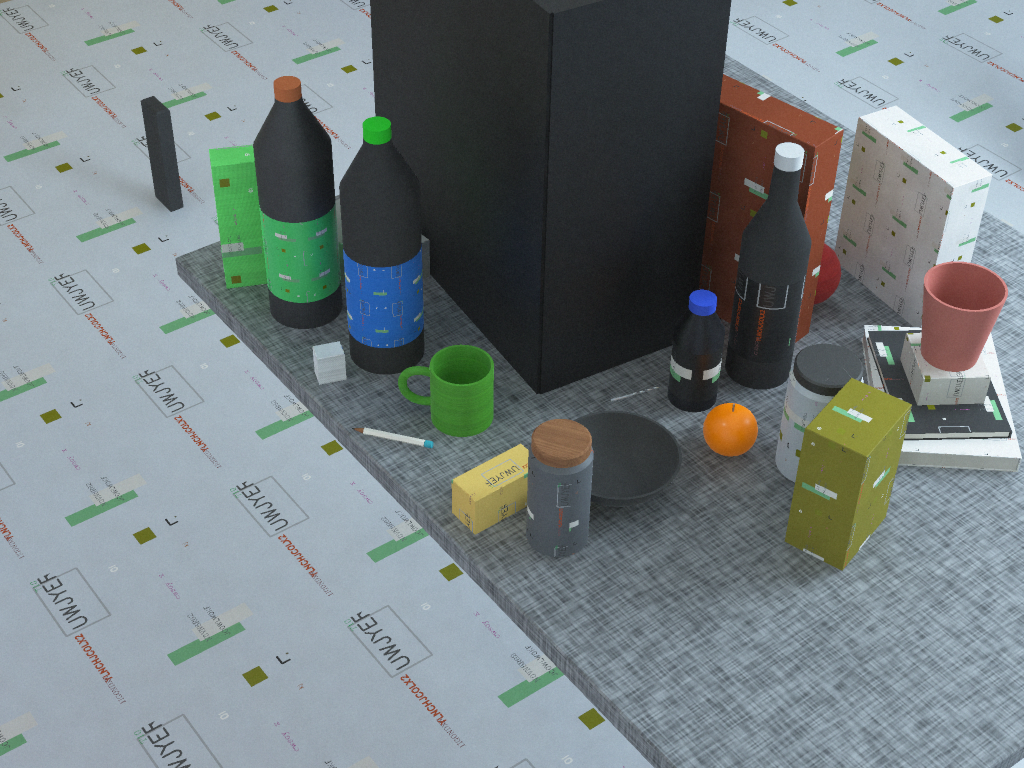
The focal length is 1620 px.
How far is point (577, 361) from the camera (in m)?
1.864
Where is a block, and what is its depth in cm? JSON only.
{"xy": [329, 362], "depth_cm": 185.4}
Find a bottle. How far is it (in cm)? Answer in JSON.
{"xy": [382, 255], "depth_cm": 177.5}
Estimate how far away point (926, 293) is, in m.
1.753
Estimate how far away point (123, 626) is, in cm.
262.8
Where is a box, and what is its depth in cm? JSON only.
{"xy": [907, 208], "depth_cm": 190.7}
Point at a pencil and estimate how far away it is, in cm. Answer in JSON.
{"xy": [395, 437], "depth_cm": 179.7}
